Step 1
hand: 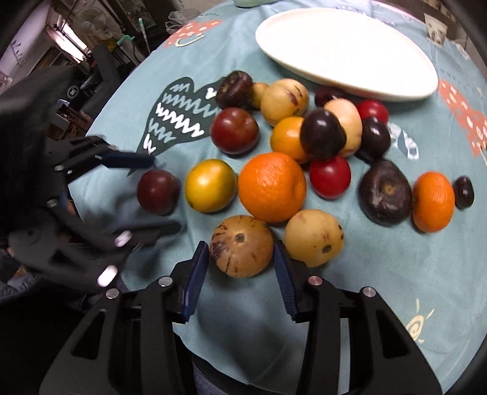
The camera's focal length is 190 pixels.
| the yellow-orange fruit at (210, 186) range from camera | 0.13 meters |
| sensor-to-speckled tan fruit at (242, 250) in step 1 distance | 0.11 meters |
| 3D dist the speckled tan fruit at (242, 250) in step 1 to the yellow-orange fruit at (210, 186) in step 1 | 0.05 meters |
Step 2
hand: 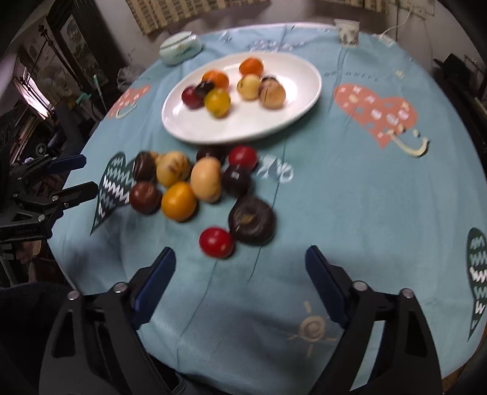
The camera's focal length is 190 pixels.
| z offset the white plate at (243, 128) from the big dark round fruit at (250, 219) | 0.07 meters |
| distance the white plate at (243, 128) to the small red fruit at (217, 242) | 0.15 meters |
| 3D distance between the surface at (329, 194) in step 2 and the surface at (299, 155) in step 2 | 0.06 meters |
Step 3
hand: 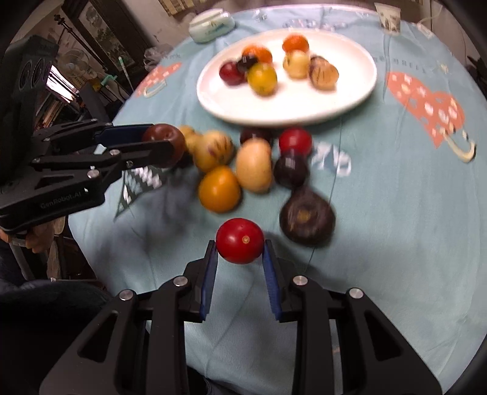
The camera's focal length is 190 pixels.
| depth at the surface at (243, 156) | 0.15 meters |
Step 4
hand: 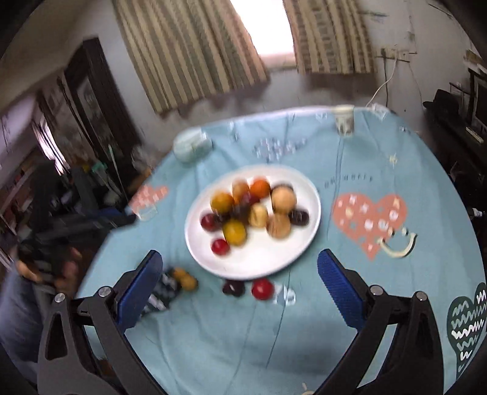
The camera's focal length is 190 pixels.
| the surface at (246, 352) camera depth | 0.19 meters |
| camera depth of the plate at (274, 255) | 0.28 meters |
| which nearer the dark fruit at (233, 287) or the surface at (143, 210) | the dark fruit at (233, 287) |
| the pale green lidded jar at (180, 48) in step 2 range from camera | 0.39 meters |
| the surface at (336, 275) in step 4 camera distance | 0.08 meters |
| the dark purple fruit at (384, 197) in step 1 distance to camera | 0.10 meters |
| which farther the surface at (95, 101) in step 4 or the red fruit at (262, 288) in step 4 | the surface at (95, 101) in step 4 |
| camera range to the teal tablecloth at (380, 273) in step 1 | 0.10 meters |
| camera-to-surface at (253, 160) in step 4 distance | 0.51 meters |
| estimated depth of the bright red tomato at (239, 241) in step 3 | 0.11 meters |
